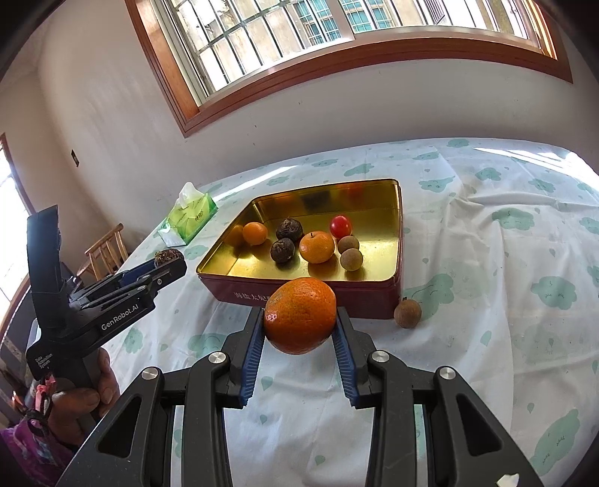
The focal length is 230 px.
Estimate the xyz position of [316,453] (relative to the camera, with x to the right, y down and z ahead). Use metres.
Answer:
(0.013, 0.144, 0.121)

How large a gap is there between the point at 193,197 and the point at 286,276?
0.339 m

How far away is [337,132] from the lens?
64.6 centimetres

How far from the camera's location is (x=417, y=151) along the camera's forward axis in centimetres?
43.1

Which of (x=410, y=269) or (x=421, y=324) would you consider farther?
(x=410, y=269)

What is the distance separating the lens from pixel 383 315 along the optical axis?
189 mm

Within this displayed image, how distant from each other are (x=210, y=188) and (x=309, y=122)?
399mm

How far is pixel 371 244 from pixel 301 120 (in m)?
0.579

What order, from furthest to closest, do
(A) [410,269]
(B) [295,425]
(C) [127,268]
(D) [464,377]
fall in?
(C) [127,268]
(A) [410,269]
(B) [295,425]
(D) [464,377]

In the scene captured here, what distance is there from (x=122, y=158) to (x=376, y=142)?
1508 mm

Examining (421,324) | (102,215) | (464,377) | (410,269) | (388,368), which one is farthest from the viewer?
(102,215)

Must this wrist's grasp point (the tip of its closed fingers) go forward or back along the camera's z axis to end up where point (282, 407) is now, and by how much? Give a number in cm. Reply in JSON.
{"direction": "forward", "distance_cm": 3.1}

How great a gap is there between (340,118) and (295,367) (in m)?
0.680

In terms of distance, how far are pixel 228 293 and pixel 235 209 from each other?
0.294 meters

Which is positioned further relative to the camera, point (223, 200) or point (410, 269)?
point (223, 200)

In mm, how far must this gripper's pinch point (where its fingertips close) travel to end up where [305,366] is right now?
81

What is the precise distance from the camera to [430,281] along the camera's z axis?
19.9cm

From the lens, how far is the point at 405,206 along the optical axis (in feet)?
0.994

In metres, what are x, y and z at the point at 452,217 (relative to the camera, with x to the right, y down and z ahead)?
(0.188, -0.047, 0.234)

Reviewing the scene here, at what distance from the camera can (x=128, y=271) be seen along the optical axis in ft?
0.630

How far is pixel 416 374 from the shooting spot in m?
0.069

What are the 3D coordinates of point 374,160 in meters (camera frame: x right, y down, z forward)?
(0.167, -0.209, 0.458)

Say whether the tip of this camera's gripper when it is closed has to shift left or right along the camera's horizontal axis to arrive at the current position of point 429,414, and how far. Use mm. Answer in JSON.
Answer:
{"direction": "right", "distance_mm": 45}

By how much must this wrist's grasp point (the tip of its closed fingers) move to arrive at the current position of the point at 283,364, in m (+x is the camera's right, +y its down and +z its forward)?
(-0.015, 0.062, 0.063)

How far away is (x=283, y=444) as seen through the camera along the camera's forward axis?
133 mm

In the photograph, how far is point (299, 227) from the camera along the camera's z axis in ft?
1.063

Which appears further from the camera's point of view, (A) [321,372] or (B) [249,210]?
(B) [249,210]
